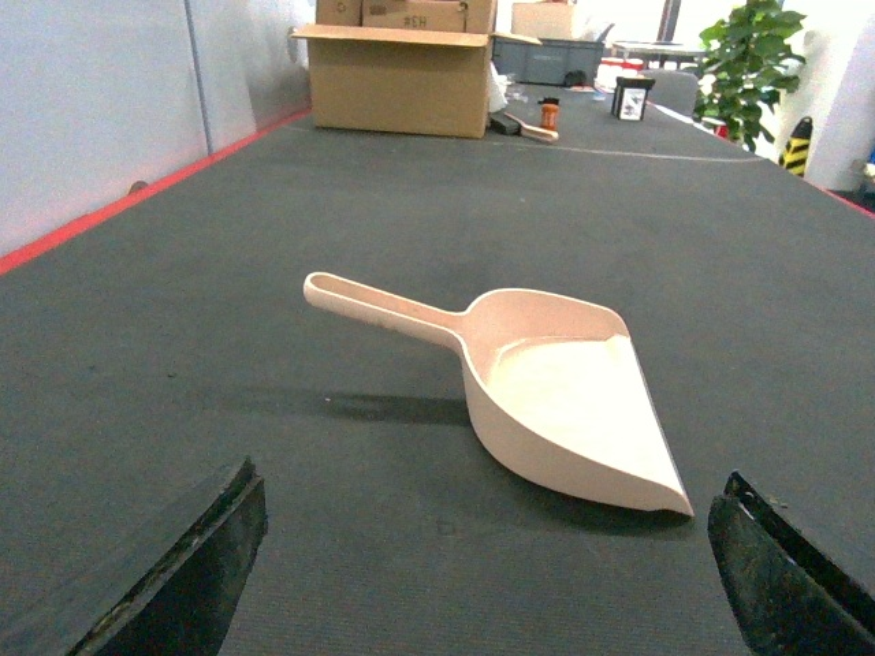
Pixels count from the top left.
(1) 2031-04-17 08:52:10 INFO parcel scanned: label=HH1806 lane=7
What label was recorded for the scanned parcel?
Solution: HH1806
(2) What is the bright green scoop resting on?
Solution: The scoop is pale pink, not green; it rests on a dark flat surface.
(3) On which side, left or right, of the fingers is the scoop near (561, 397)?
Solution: Right.
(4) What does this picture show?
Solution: A pale pink scoop lies on a large dark surface between two black gripper fingers, with cardboard boxes, a plant and assorted items in the background.
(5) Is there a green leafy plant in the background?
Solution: Yes, on the right.
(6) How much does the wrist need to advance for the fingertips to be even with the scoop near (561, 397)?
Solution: About 30.0 centimeters.
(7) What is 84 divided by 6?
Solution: 84 divided by 6 is 14.
